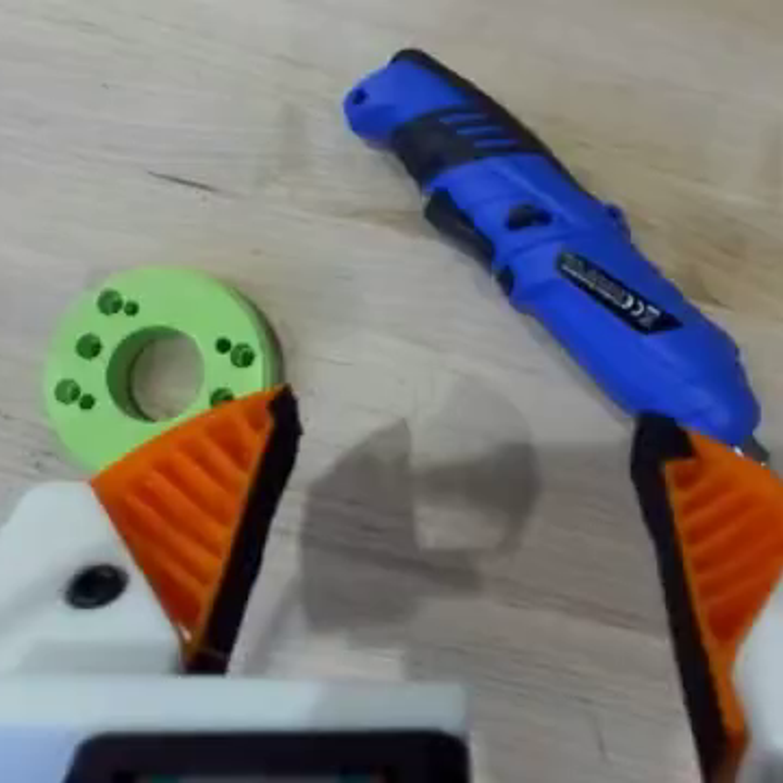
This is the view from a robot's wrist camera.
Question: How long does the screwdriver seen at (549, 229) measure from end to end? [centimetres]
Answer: 20.3 centimetres.

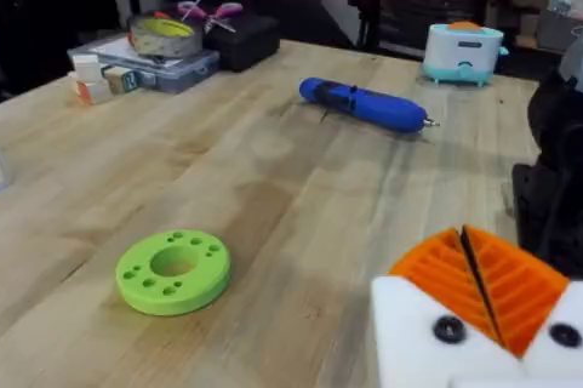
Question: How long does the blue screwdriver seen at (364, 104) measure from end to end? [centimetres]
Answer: 21.6 centimetres.

